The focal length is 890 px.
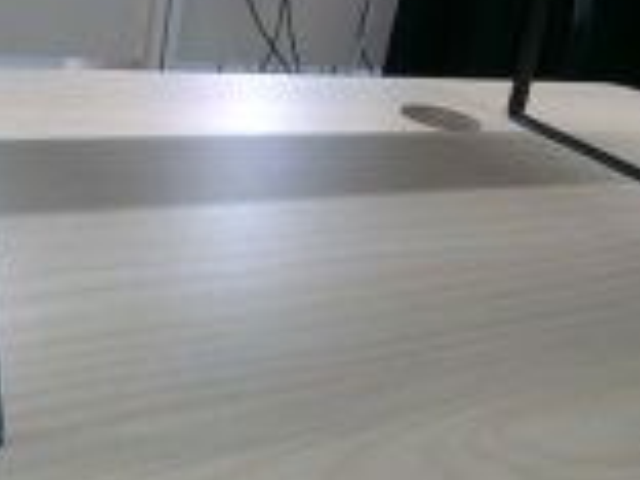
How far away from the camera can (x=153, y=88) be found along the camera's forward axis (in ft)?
1.631

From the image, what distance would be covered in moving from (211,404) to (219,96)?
308mm

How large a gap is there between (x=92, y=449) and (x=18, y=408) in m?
0.023

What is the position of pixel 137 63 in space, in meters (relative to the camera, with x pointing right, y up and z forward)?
(-0.342, 0.328, 1.633)

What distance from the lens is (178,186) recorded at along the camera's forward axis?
364 mm

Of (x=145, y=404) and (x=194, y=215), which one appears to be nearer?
(x=145, y=404)

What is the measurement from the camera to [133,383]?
22.8cm

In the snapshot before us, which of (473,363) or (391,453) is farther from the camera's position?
(473,363)

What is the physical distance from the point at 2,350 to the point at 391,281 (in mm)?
139

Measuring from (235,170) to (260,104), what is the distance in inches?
4.65

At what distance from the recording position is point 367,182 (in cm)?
40.8

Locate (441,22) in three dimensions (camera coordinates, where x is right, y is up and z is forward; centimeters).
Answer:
(20.3, 37.2, 153.5)

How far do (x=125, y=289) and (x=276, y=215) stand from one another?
0.094 metres

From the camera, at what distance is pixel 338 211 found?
36.9 cm

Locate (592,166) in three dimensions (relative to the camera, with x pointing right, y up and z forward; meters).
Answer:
(0.150, 0.041, 0.506)

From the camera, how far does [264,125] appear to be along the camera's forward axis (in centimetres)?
46.3

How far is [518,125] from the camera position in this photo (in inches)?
22.14

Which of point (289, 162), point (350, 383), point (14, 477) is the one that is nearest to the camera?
point (14, 477)

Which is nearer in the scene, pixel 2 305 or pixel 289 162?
pixel 2 305

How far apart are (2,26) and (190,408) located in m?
1.397

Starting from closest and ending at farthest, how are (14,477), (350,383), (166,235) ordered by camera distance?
(14,477) < (350,383) < (166,235)

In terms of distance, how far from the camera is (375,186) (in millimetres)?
406

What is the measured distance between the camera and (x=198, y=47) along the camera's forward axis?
1697mm
